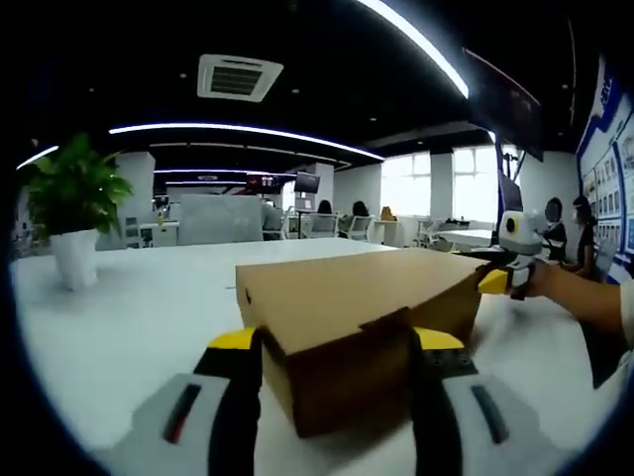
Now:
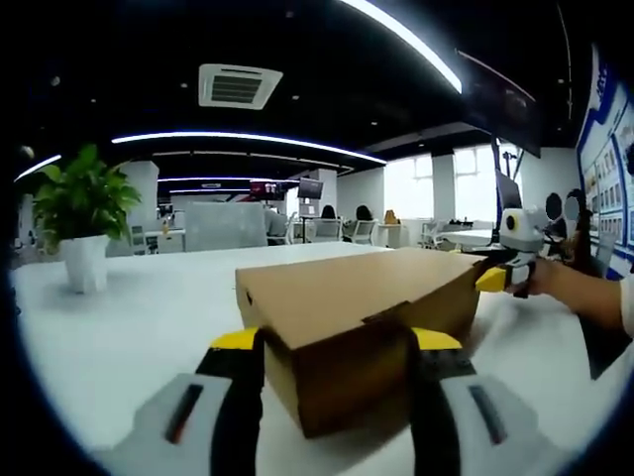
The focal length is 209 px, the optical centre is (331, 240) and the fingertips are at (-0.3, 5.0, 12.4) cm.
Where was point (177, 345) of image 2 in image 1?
[173, 344]
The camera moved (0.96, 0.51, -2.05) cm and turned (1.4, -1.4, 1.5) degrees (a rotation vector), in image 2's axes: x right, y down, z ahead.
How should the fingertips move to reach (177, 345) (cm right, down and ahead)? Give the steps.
In image 1: (173, 344)
Lens distortion: too large to triangulate
Depth by eye ≈ 17.8 cm
Right of the camera ≈ -18.9 cm
Down from the camera ≈ 12.8 cm
From the fingertips = (right, down, depth) - fingertips = (-18.9, 12.8, 17.8) - (-0.3, 5.0, 12.4) = (-18.6, 7.8, 5.4) cm
Would the fingertips close on that exact spot? no
